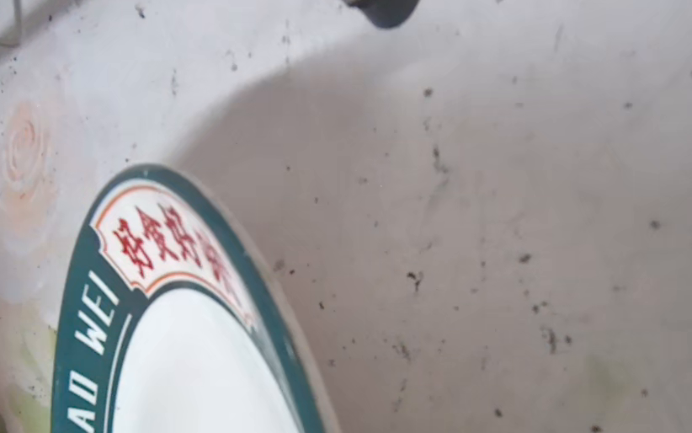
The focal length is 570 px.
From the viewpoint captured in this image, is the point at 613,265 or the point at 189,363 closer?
the point at 613,265

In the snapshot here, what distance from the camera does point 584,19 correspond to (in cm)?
12.2

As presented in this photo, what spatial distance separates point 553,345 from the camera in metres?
0.116

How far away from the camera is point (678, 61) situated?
11.2 cm

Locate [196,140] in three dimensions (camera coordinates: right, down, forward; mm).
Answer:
(-46, -20, 184)

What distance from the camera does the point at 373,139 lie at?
0.484 ft

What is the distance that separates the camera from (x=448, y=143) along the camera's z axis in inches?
5.35

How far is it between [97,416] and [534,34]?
6.60 inches

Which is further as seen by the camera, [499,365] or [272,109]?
[272,109]

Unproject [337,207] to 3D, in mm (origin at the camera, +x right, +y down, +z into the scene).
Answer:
(-2, 0, 151)

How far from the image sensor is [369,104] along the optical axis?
149 millimetres

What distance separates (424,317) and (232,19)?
10.1 centimetres

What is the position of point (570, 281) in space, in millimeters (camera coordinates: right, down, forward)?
(46, 13, 116)

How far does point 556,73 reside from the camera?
124mm

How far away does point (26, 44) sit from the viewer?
252 millimetres

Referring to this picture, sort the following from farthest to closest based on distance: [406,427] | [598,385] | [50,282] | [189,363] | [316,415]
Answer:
[50,282] → [189,363] → [406,427] → [598,385] → [316,415]

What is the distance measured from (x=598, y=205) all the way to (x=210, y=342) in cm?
10.0

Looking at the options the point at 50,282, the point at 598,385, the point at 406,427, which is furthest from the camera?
the point at 50,282

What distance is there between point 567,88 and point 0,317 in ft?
0.826

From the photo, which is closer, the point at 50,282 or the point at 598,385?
the point at 598,385

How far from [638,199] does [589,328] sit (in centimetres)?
2.5

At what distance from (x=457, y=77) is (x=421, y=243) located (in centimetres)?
3.5

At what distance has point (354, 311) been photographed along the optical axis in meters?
0.145
